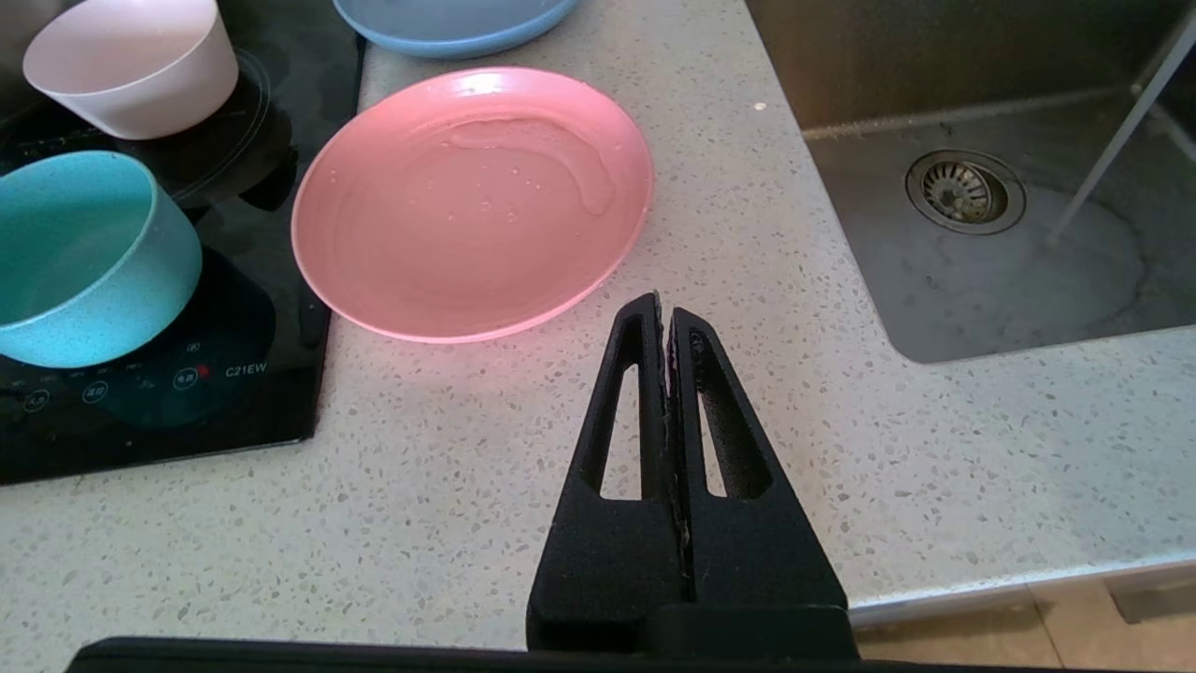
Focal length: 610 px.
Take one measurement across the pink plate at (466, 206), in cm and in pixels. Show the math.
Actual size ≈ 19.9 cm
Edges: (298, 263), (646, 147)
Size in the image = √((646 − 298)² + (263 − 147)²) = 367 px
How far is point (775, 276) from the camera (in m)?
0.318
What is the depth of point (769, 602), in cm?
7.1
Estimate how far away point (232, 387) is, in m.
0.314
